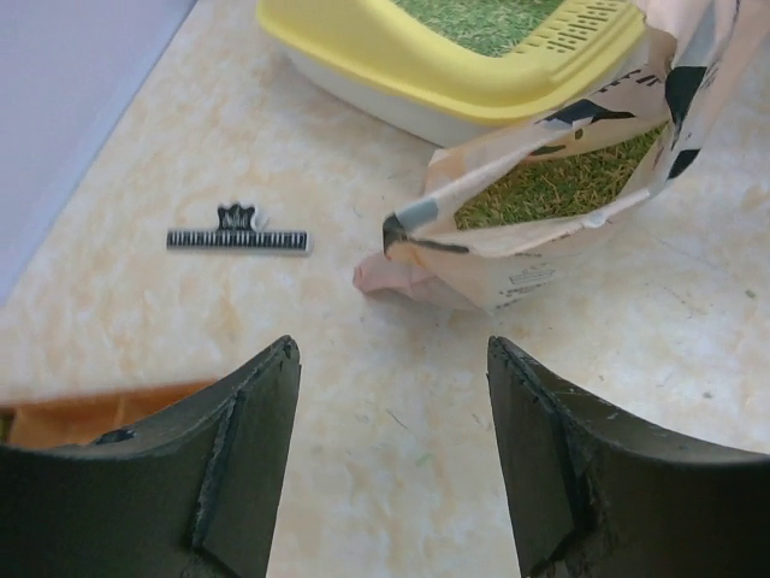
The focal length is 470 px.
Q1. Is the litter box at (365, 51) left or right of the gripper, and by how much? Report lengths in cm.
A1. 2.6 cm left.

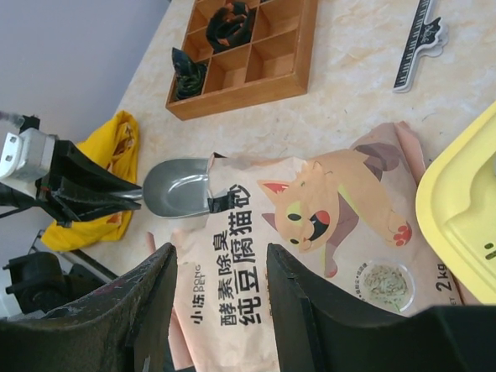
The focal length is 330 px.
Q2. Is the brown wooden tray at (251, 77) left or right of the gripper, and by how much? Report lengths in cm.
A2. 3.7 cm right.

